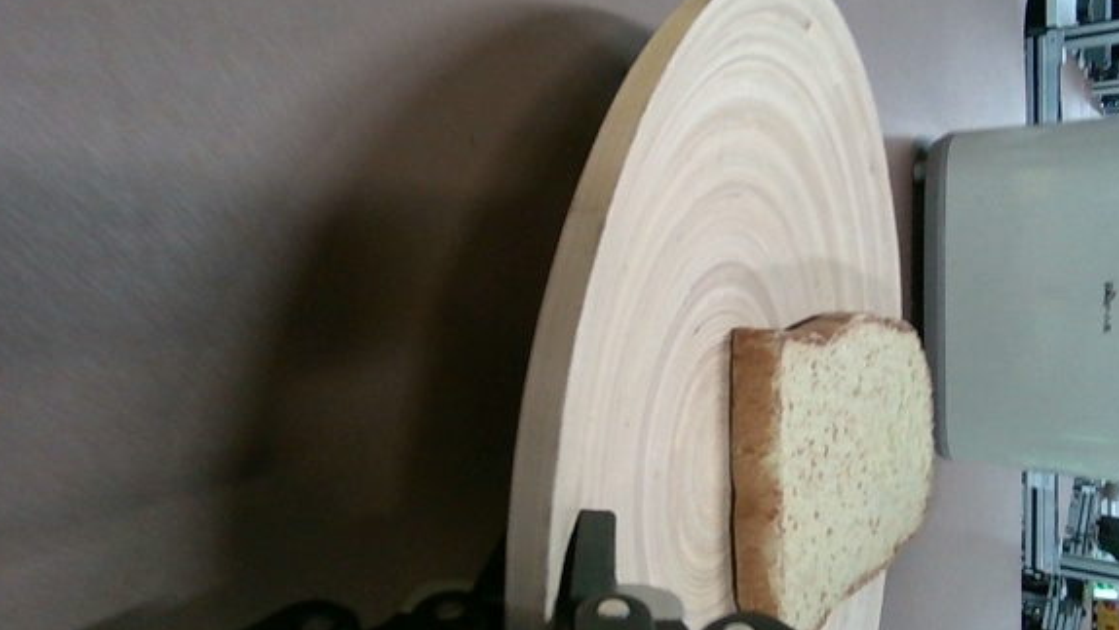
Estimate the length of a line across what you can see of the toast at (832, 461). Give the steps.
Actual size ≈ 11.2 cm
Edge pixels: (832, 315), (832, 611)
Size in pixels = 611 - 315 = 296 px
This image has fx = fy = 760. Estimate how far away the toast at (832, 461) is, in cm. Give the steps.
Depth = focal length · actual size / size in pixels = 760 · 11.2 / 296 = 28.8 cm
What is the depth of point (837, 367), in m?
0.28
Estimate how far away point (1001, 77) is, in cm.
88.6
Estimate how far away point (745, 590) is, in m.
0.26
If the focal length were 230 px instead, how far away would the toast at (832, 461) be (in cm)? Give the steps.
Depth = focal length · actual size / size in pixels = 230 · 11.2 / 296 = 8.7 cm
